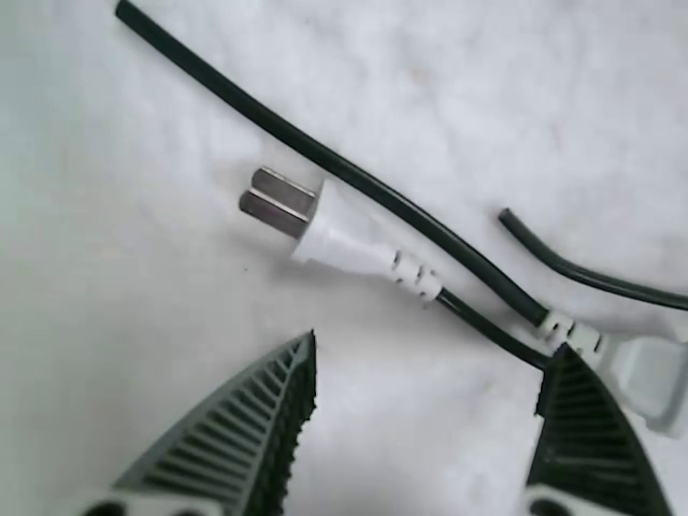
Length of the straight line joining the white plug near (344,238) and the point at (492,134)?
Options: 311 millimetres | 85 millimetres | 44 millimetres | 162 millimetres
Answer: 44 millimetres
Length of the straight line joining the point at (460,198) and the point at (450,486)?
Options: 86 millimetres | 55 millimetres
Answer: 86 millimetres
Length of the straight line joining the point at (286,407) and the point at (323,141)?
Options: 65 millimetres | 39 millimetres | 23 millimetres
Answer: 65 millimetres
Length of the straight line joining the point at (229,278) and the point at (655,26)?
Options: 64 millimetres | 120 millimetres
Answer: 120 millimetres
What's the distance from my viewpoint to the white plug near (344,238)?
Options: 25 millimetres | 52 millimetres | 110 millimetres
Answer: 110 millimetres
How far is the point at (229,278) from me, looking through this camera?
Options: 135 millimetres | 15 millimetres | 31 millimetres | 65 millimetres
Answer: 135 millimetres
